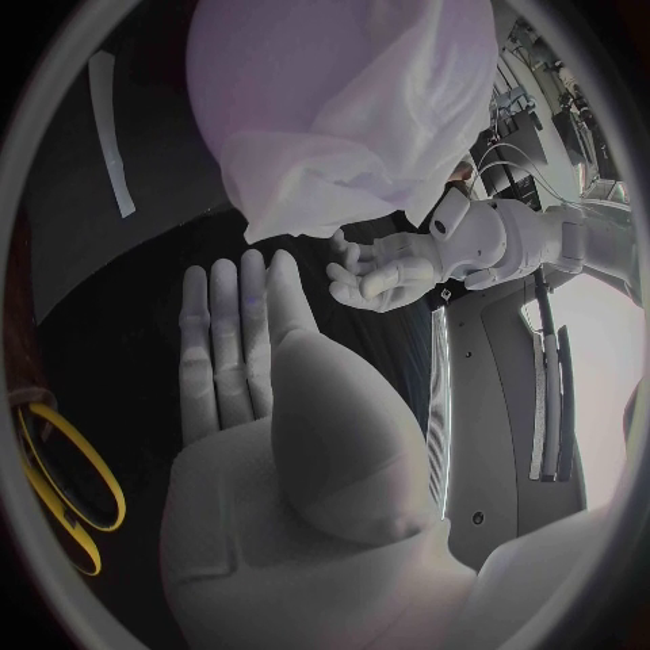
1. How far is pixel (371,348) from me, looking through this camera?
105.7 cm.
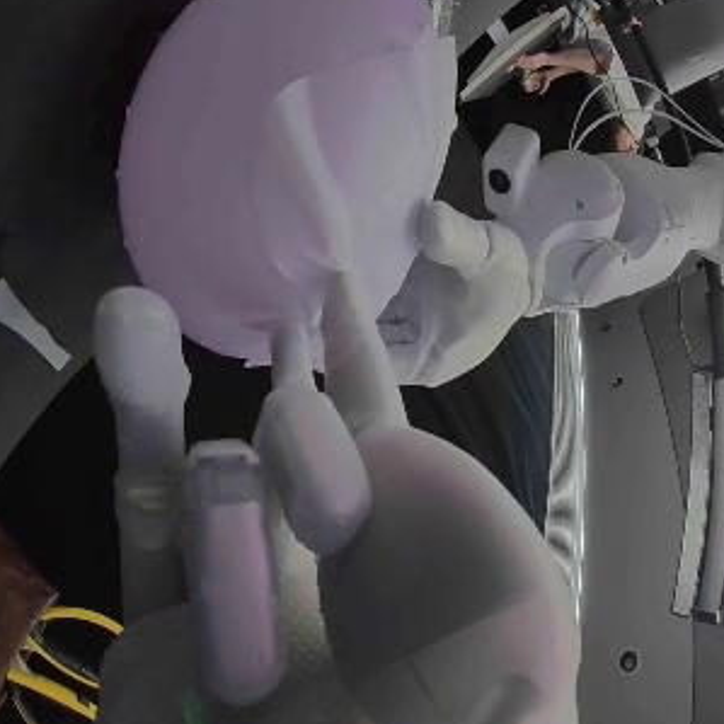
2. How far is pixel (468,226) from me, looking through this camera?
15.8 cm.
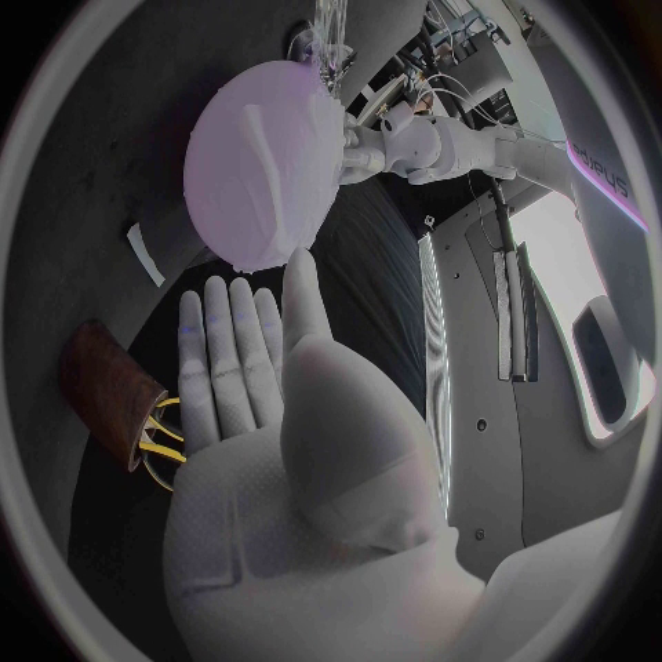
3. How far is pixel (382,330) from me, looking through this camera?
126.1 cm.
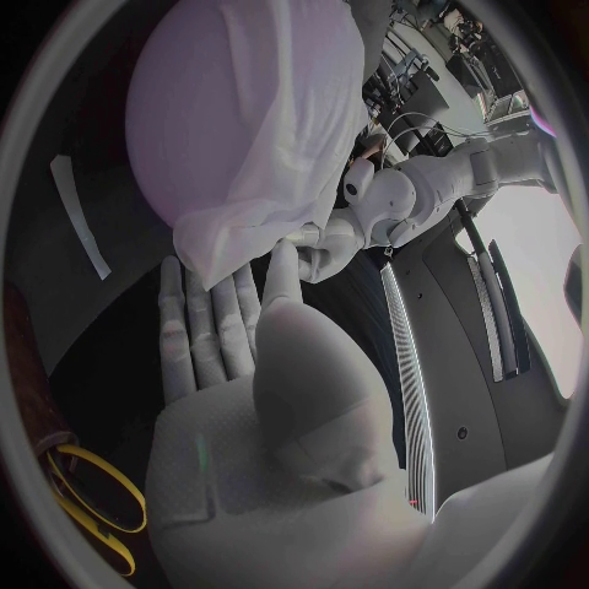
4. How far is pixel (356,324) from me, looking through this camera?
124.8 cm.
